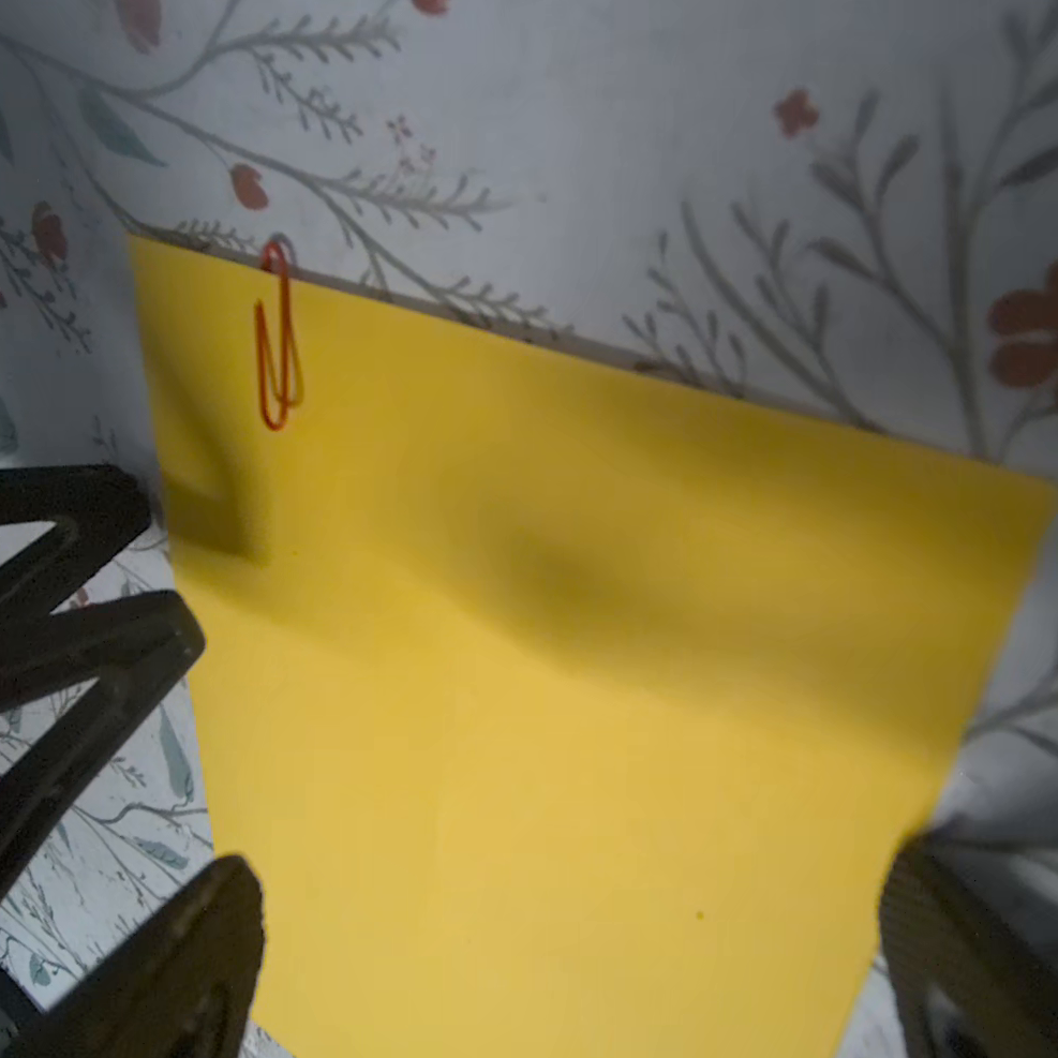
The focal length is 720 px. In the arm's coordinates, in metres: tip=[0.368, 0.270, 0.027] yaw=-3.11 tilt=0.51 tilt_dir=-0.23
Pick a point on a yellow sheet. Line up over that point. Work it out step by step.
Yellow sheet: at (604, 620)
Spot straight below the gripper: (647, 801)
Error right in the picture ≈ -0.008 m
Error up in the picture ≈ 0.028 m
Picture right, in the arm's axes = (cos(yaw), sin(yaw)) = (cos(-3.11), sin(-3.11)) = (-1.000, -0.032)
Picture up, in the arm's axes = (-sin(yaw), cos(yaw)) = (0.032, -1.000)
Move = error right × picture right + error up × picture up = -0.008 × (-1.000, -0.032) + 0.028 × (0.032, -1.000) = (0.009, -0.028) m
New position = tip + move = (0.368, 0.270) + (0.009, -0.028) = (0.377, 0.242) m
Length of the move = √(0.009² + (-0.028)²) = 0.029 m
Lined up before moving (within 0.02 m)? 0.029 ≥ 0.02, so no
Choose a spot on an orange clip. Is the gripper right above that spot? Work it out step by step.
Orange clip: at (282, 387)
Spot straight below the gripper: (647, 801)
Error right in the picture ≈ -0.069 m
Error up in the picture ≈ 0.054 m
Picture right, in the arm's axes = (cos(yaw), sin(yaw)) = (cos(-3.11), sin(-3.11)) = (-1.000, -0.032)
Picture up, in the arm's axes = (-sin(yaw), cos(yaw)) = (0.032, -1.000)
Move = error right × picture right + error up × picture up = -0.069 × (-1.000, -0.032) + 0.054 × (0.032, -1.000) = (0.071, -0.052) m
New position = tip + move = (0.368, 0.270) + (0.071, -0.052) = (0.439, 0.218) m
Length of the move = √(0.071² + (-0.052)²) = 0.088 m
Lined up (within 0.02 m)? 0.088 ≥ 0.02, so no
